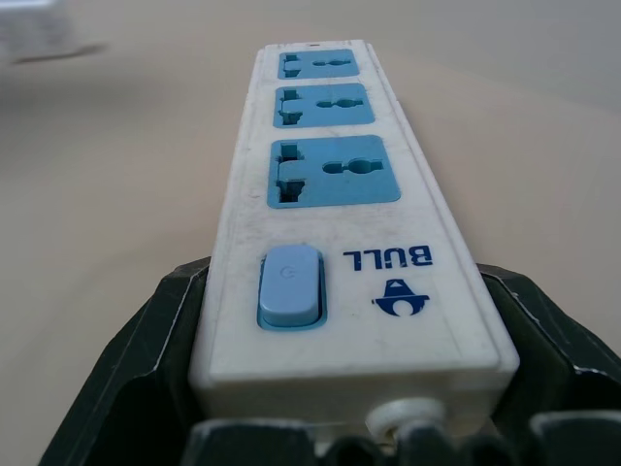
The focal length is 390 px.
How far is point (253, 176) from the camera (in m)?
0.095
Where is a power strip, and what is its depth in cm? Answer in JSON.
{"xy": [350, 320], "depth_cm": 6.6}
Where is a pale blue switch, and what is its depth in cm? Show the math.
Position in the image: (289, 296)
Edges: (261, 285), (319, 285)
Apparent size = 319 - 261 = 58 px
Actual size ≈ 1.0 cm
Distance = focal length · actual size / apparent size = 390 · 1.0 / 58 = 6.7 cm
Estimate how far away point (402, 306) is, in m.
0.067
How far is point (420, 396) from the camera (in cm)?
6.3
